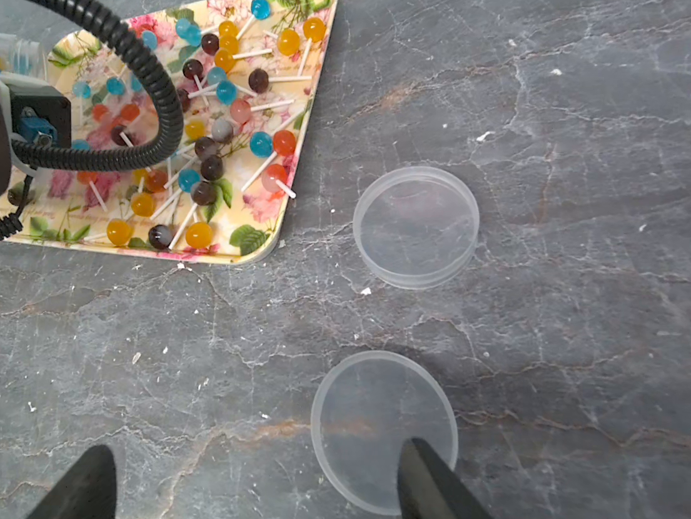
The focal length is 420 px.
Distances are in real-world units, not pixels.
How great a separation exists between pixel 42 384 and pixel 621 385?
28.3 cm

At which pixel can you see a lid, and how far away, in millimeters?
(369, 427), 182 millimeters

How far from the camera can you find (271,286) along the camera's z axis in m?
0.220

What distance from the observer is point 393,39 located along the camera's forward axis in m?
0.272

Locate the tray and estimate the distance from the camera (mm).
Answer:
(66, 228), 269 mm

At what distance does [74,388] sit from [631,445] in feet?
0.832

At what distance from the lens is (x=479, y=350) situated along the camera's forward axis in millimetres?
189

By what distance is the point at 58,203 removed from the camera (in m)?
0.281

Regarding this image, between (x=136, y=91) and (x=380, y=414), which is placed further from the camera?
(x=136, y=91)

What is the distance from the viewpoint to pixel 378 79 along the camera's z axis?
0.262 m

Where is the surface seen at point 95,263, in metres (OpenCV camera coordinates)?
(-0.168, 0.003, 0.254)

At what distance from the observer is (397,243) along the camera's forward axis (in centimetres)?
21.2

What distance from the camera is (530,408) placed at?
17.8 centimetres

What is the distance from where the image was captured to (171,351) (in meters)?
0.216

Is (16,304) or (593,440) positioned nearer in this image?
(593,440)

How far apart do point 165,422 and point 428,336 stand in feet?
0.435

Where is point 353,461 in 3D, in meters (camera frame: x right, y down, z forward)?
(0.001, 0.076, 0.178)

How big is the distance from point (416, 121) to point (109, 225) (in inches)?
7.75

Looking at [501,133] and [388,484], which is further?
[501,133]
